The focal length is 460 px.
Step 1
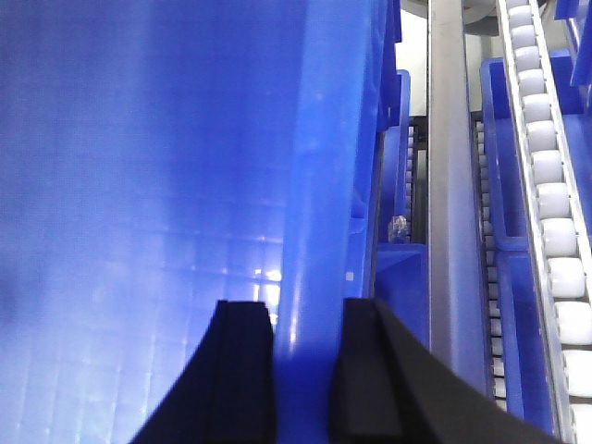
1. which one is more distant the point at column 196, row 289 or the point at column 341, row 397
The point at column 196, row 289 is deeper.
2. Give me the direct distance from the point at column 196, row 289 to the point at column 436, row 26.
That's roughly 340 millimetres.
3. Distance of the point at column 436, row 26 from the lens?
Roughly 435 millimetres from the viewpoint.
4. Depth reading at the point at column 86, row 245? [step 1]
289 millimetres, roughly.
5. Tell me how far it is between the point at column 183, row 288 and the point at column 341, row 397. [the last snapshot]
Estimated: 207 millimetres.
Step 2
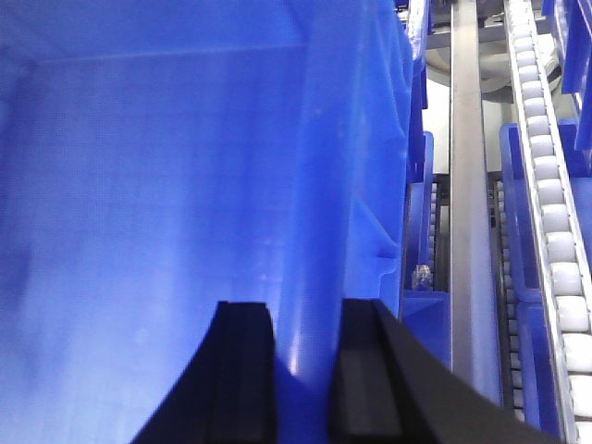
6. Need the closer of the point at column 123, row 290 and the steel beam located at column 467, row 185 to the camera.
The point at column 123, row 290 is nearer the lens.
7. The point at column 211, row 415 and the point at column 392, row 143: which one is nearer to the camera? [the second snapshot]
It's the point at column 211, row 415.
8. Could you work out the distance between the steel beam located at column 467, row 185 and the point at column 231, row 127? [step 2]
My estimate is 262 millimetres.
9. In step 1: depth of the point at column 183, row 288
Close to 273 millimetres.
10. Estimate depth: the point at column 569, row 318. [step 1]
That's 330 millimetres.
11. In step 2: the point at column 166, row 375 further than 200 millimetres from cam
yes
